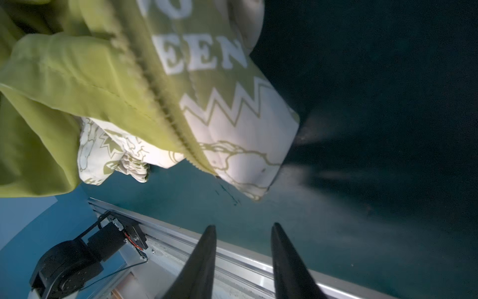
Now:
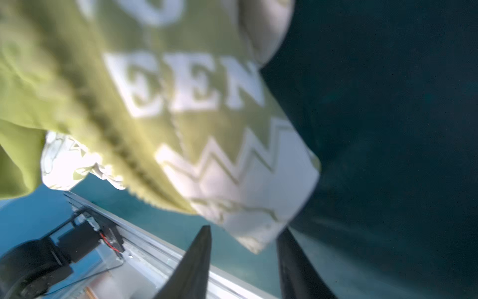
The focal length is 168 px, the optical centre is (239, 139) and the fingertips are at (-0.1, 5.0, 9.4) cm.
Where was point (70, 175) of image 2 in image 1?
[101, 169]
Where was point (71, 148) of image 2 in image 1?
[102, 145]
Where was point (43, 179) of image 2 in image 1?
[80, 175]
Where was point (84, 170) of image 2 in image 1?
[112, 164]
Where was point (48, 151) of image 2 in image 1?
[82, 151]
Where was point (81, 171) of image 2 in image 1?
[110, 165]
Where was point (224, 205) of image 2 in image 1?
[227, 149]
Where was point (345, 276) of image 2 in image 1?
[339, 222]
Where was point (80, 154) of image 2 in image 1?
[109, 150]
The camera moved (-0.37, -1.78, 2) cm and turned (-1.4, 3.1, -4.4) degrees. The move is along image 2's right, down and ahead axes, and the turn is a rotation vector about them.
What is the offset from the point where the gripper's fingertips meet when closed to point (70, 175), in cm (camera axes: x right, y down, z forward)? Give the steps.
Match in image 1: (101, 169)
Lens distortion: small
Without the rotation = (101, 169) rotated by (1.4, -3.1, 4.4) degrees = (84, 155)
Disparity in y = 155 - 175 = -20 px
Pixels from centre = 155 - 139 = 16 px
Depth = (focal length * move down - pixels from centre * move ahead) / disparity = (168 * (-1.78) - 16 * 2) / (-20) = (-299.04 - 32) / (-20) = -331.04 / (-20) = 16.6 cm
Right of the camera: about -16.8 cm
Down from the camera: about 3.4 cm
From the fingertips = (right, down, depth) - fingertips = (-16.8, 3.4, 16.6) - (-0.1, 5.0, 9.4) = (-16.7, -1.6, 7.2) cm
Would the fingertips close on that exact spot? no
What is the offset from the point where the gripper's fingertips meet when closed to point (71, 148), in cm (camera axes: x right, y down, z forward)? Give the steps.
Match in image 1: (102, 145)
Lens distortion: small
Without the rotation = (102, 145) rotated by (1.4, -3.1, 4.4) degrees = (86, 130)
Disparity in y = 130 - 148 = -18 px
Pixels from centre = 130 - 139 = -9 px
Depth = (focal length * move down - pixels from centre * move ahead) / disparity = (168 * (-1.78) - (-9) * 2) / (-18) = (-299.04 - (-18)) / (-18) = -281.04 / (-18) = 15.6 cm
Right of the camera = (x - centre x) * depth / focal length = (71 - 239) * 15.6 / 168 = -15.6 cm
Down from the camera = (y - centre y) * depth / focal length = (148 - 139) * 15.6 / 168 = 0.8 cm
From the fingertips = (right, down, depth) - fingertips = (-15.6, 0.8, 15.6) - (-0.1, 5.0, 9.4) = (-15.5, -4.2, 6.2) cm
Would the fingertips close on that exact spot? no
